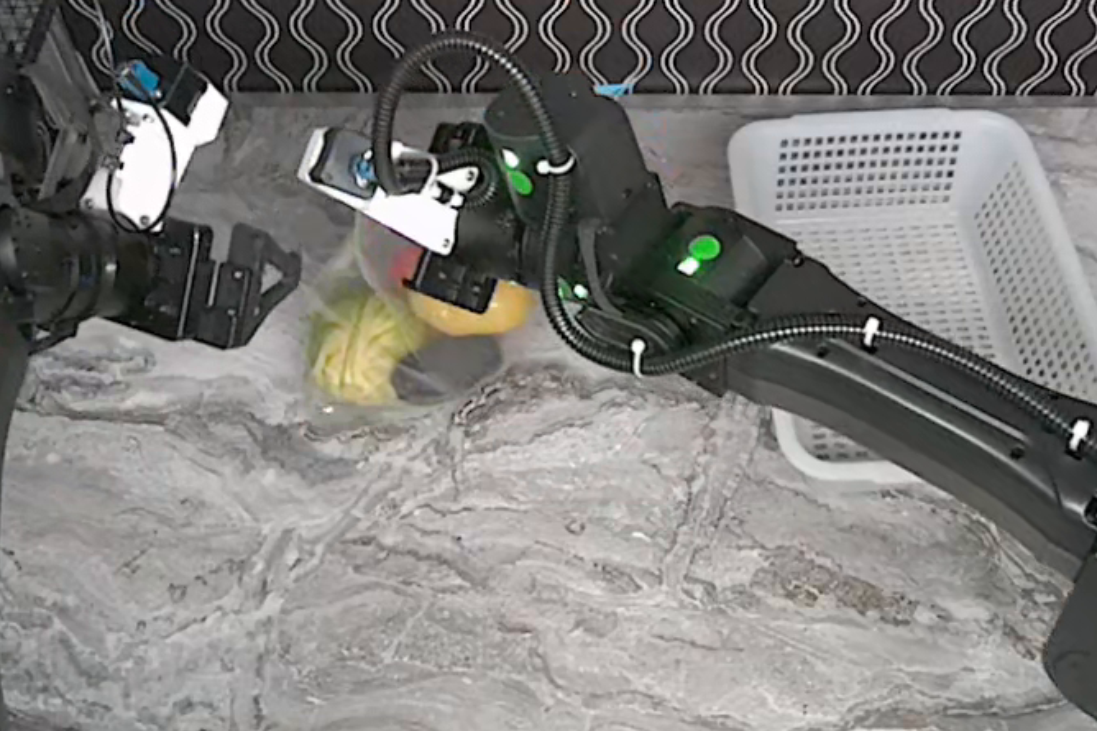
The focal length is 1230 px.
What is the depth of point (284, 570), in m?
0.926
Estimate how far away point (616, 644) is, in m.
0.893
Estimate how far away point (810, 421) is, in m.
0.582
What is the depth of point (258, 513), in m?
0.955
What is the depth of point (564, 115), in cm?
58.9
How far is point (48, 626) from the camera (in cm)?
89.5
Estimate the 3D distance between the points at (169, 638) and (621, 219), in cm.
53.2
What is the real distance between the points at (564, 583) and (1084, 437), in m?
0.506
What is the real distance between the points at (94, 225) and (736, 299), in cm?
33.2
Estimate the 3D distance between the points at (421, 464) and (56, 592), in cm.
28.4
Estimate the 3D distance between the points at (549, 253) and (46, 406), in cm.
61.5
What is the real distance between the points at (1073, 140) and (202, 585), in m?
0.886
